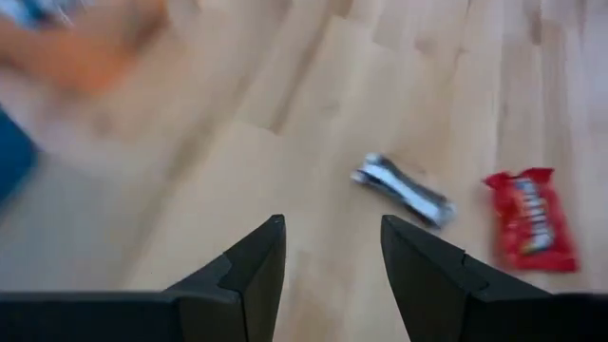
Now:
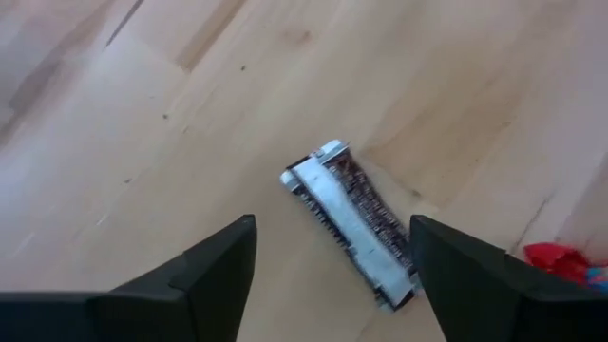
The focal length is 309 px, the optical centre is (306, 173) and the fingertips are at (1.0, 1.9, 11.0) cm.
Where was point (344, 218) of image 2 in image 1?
[400, 187]
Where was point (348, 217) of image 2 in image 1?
[401, 186]
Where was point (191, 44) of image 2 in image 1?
[274, 118]
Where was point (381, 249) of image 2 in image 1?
[420, 197]
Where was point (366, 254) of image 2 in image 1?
[415, 201]
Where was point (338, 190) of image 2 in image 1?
[393, 175]
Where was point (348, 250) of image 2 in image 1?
[405, 202]
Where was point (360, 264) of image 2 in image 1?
[415, 207]
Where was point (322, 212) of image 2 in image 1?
[389, 188]
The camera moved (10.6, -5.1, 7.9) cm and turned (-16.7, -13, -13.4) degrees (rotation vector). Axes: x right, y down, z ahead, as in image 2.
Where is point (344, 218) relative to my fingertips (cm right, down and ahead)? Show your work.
Same point in image 1: (400, 187)
Lens distortion: small
Without the rotation = (400, 187) rotated by (16.7, 13, 13.4) degrees = (491, 126)
Disparity in x = 491 - 344 = 147 px
Pixels from centre = 491 - 306 = 185 px
Depth = (focal length · move right - pixels from centre · move ahead) / disparity = (309 · 10.6 - 185 · 7.9) / 147 = (3275.4 - 1461.5) / 147 = 1813.9 / 147 = 12.3 cm
Right of the camera = (x - centre x) · depth / focal length = (344 - 306) · 12.3 / 309 = 1.5 cm
Down from the camera = (y - centre y) · depth / focal length = (218 - 173) · 12.3 / 309 = 1.8 cm
Offset = (right, down, depth) - fingertips = (1.5, 1.8, 12.3) - (1.0, 1.9, 11.0) = (0.5, -0.1, 1.3) cm
If I closed now, would that point be between the fingertips? maybe
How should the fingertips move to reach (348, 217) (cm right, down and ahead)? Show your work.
Same point in image 1: (401, 186)
Lens distortion: small
Without the rotation = (401, 186) rotated by (16.7, 13, 13.4) degrees = (493, 125)
Disparity in x = 493 - 348 = 145 px
Pixels from centre = 493 - 306 = 187 px
Depth = (focal length · move right - pixels from centre · move ahead) / disparity = (309 · 10.6 - 187 · 7.9) / 145 = (3275.4 - 1477.3) / 145 = 1798.1 / 145 = 12.4 cm
Right of the camera = (x - centre x) · depth / focal length = (348 - 306) · 12.4 / 309 = 1.7 cm
Down from the camera = (y - centre y) · depth / focal length = (217 - 173) · 12.4 / 309 = 1.8 cm
Offset = (right, down, depth) - fingertips = (1.7, 1.8, 12.4) - (1.0, 1.9, 11.0) = (0.7, -0.1, 1.4) cm
If I closed now, would that point be between the fingertips? maybe
